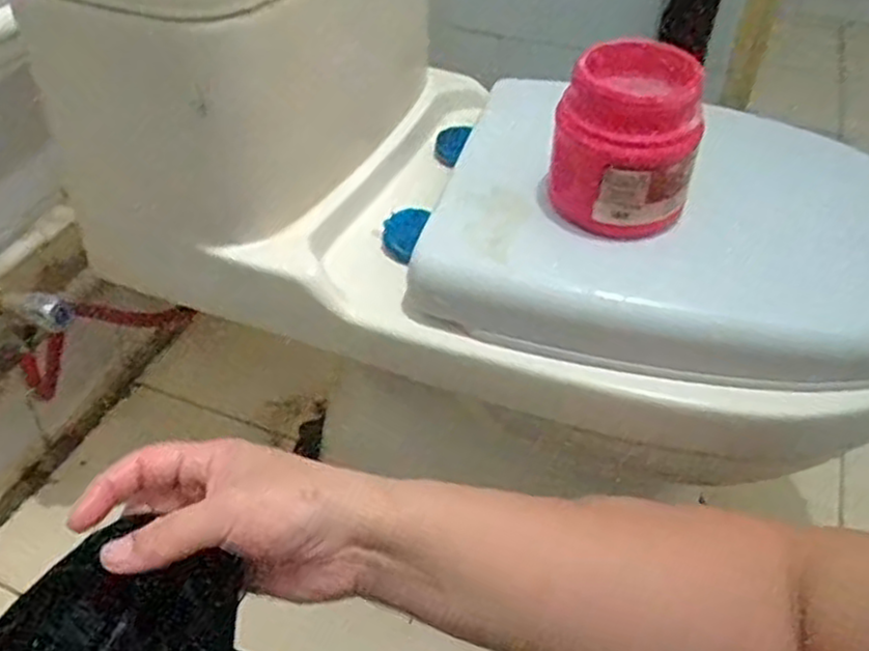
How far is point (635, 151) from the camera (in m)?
0.523
